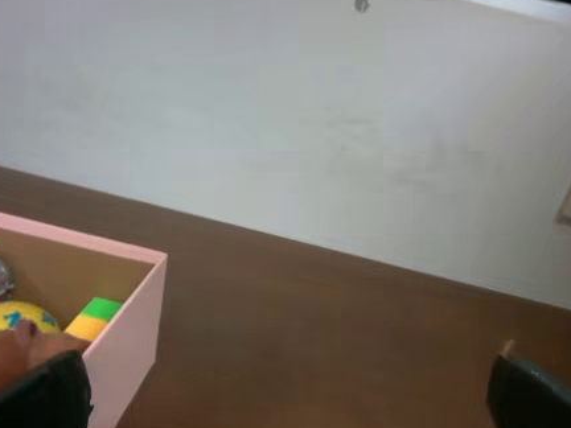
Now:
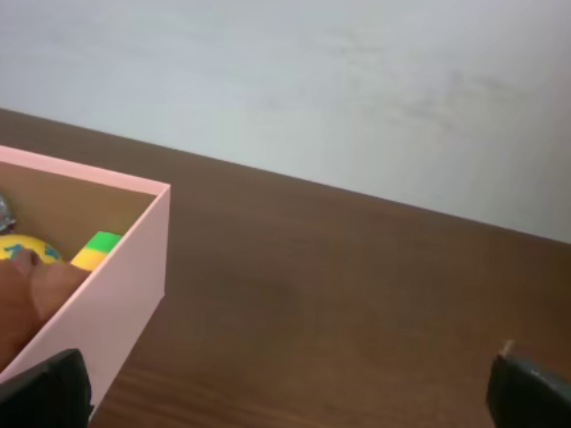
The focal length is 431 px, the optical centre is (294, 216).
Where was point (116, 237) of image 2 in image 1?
[114, 304]
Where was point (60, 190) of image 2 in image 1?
[60, 257]
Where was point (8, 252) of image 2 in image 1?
[7, 321]
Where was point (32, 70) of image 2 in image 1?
[37, 133]
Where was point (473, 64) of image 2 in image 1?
[455, 136]
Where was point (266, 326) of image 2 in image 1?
[255, 394]
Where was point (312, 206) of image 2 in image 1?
[303, 268]
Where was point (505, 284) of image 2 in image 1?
[492, 349]
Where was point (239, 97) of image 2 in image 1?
[235, 161]
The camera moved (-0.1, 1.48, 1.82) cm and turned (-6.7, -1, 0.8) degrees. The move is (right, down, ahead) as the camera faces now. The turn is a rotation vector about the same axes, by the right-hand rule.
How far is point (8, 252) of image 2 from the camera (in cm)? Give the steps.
Same point in image 1: (7, 321)
Lens distortion: small
Without the rotation = (7, 321) rotated by (6.7, 1, -0.8) degrees = (25, 272)
Disparity in y = 272 - 252 = 20 px
Pixels from centre = 272 - 216 = 56 px
Depth = (focal length × move down - pixels from centre × move ahead) / disparity = (431 × 1.48 - 56 × 1.82) / 20 = (637.88 - 101.92) / 20 = 535.96 / 20 = 26.8 cm
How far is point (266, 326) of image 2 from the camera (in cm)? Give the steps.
Same point in image 1: (255, 394)
Lens distortion: small
Without the rotation = (255, 394) rotated by (6.7, 1, -0.8) degrees = (266, 338)
Disparity in y = 338 - 326 = 12 px
Pixels from centre = 338 - 216 = 122 px
Depth = (focal length × move down - pixels from centre × move ahead) / disparity = (431 × 1.48 - 122 × 1.82) / 12 = (637.88 - 222.04) / 12 = 415.84 / 12 = 34.7 cm
